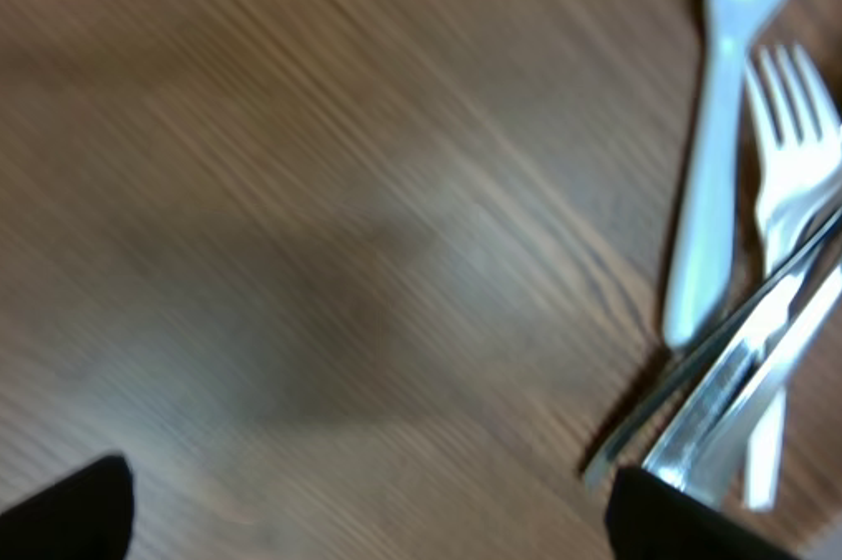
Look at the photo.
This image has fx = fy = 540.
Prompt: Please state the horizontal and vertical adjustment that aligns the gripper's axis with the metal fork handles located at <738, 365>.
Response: 13.2 centimeters to the right and 3.7 centimeters down

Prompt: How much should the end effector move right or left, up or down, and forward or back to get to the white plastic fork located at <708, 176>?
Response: 11.3 centimeters to the right, 2.8 centimeters up and 10.8 centimeters forward

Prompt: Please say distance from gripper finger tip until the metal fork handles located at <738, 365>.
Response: 16.5 centimeters

